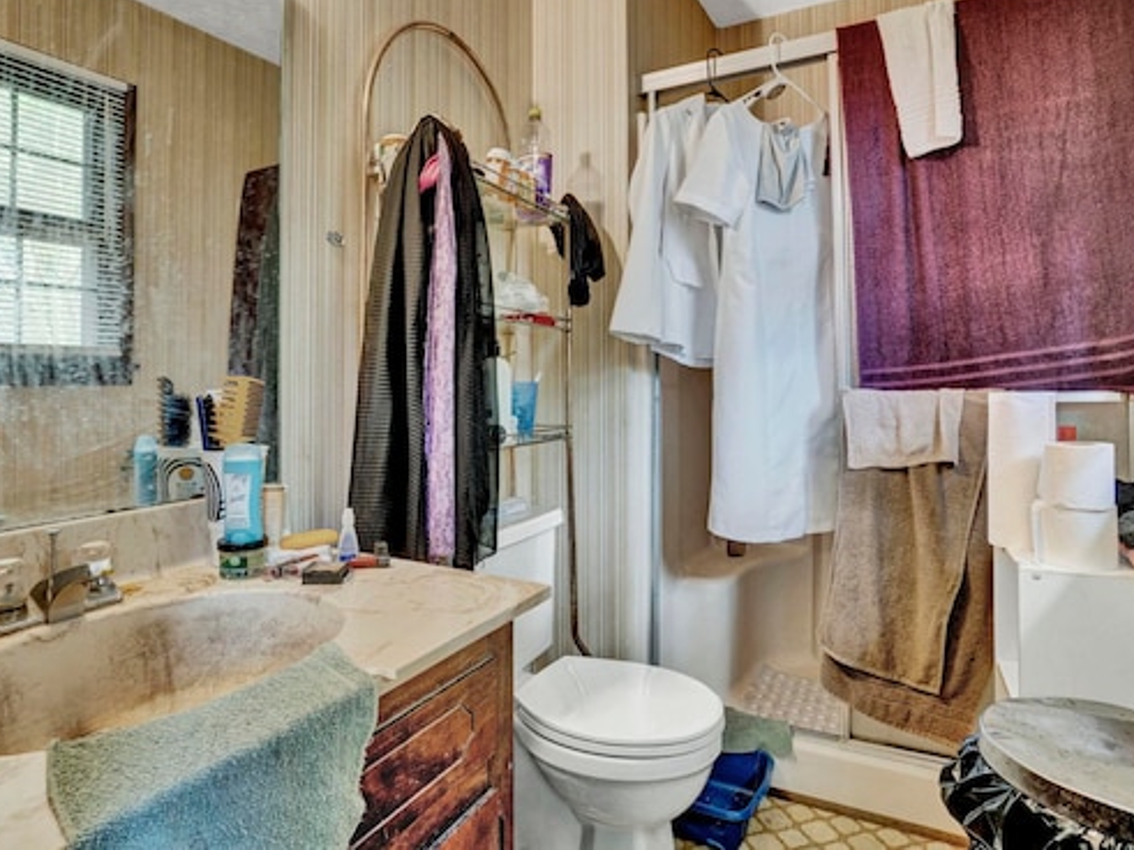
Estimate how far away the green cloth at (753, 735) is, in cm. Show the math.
Opposite edges: (724, 729), (794, 737)
Real size ~ 19.9 cm
Apparent size = sqrt((794 - 724)**2 + (737 - 729)**2) = 70 px
Focal length ~ 680 px
Distance from the camera = focal length * real size / apparent size = 680 * 19.9 / 70 = 193.3 cm
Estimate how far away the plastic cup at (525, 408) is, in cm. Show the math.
Opposite edges: (525, 380), (522, 437)
Real size ~ 14.8 cm
Apparent size = sqrt((525 - 522)**2 + (437 - 380)**2) = 57 px
Distance from the camera = focal length * real size / apparent size = 680 * 14.8 / 57 = 176.6 cm
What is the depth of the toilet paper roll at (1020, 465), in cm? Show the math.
Opposite edges: (1021, 392), (1018, 560)
Real size ~ 35.1 cm
Apparent size = sqrt((1021 - 1018)**2 + (560 - 392)**2) = 168 px
Distance from the camera = focal length * real size / apparent size = 680 * 35.1 / 168 = 142.1 cm
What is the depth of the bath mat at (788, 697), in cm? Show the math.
Opposite edges: (743, 684), (849, 716)
Real size ~ 34.8 cm
Apparent size = sqrt((849 - 743)**2 + (716 - 684)**2) = 111 px
Distance from the camera = focal length * real size / apparent size = 680 * 34.8 / 111 = 213.2 cm
